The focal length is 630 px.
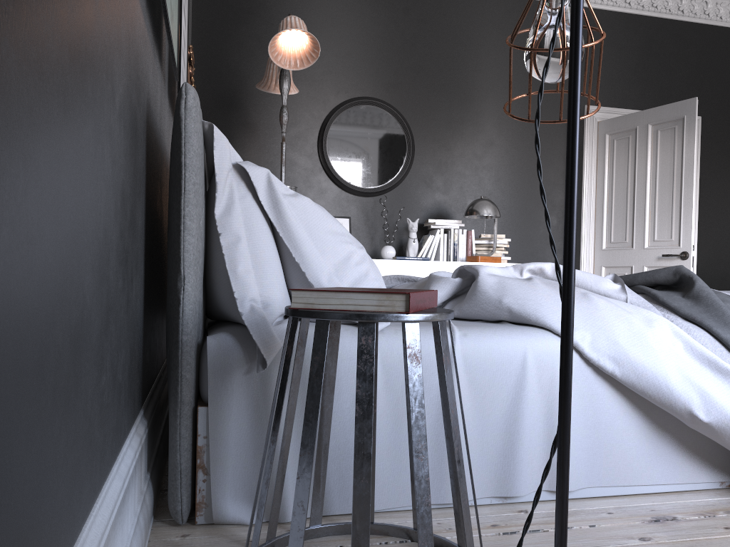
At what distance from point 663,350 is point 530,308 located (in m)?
0.45

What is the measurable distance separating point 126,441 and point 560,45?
131 cm

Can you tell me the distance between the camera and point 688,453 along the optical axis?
7.39 feet

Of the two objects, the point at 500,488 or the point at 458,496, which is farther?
the point at 500,488

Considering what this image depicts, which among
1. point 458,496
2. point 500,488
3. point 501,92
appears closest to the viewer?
point 458,496

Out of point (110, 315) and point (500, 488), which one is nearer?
point (110, 315)

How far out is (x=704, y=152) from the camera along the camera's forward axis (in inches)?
267

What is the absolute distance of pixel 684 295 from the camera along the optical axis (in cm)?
243

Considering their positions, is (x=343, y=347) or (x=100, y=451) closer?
(x=100, y=451)

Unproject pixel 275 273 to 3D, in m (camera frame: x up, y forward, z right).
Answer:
(0.04, 2.00, -0.28)

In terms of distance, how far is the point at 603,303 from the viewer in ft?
7.38

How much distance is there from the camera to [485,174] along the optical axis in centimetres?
619

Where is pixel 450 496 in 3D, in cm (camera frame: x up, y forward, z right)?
(-67, 202, 27)

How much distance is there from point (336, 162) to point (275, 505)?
4479 mm

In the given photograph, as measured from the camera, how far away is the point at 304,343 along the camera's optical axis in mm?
1635

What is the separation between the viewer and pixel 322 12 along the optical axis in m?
5.77

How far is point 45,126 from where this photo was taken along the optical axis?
750 millimetres

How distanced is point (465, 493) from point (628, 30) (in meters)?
6.50

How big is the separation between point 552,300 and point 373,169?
3.86 metres

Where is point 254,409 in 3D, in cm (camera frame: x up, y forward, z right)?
(-37, 188, -33)

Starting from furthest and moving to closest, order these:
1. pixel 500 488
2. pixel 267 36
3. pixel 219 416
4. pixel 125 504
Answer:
pixel 267 36
pixel 500 488
pixel 219 416
pixel 125 504

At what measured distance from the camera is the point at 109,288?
4.12ft

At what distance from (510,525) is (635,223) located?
4861 mm
